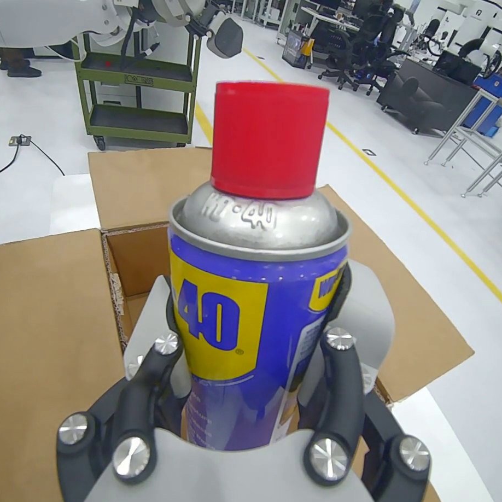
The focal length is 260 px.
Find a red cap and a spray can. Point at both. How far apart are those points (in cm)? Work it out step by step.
Red cap: pixel (268, 127), depth ≈ 6.8 cm
Spray can: pixel (258, 245), depth ≈ 7.5 cm
Gap in the image plane ≈ 3.1 cm
Depth gap = 7.5 - 6.8 = 0.7 cm
Distance = √(gap in the image plane² + depth gap²) = √(3.1² + 0.7²) = 3.2 cm
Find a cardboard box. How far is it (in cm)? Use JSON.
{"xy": [54, 327], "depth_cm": 23.9}
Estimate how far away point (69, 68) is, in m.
2.107
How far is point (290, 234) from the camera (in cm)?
7.6
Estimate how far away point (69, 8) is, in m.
0.296
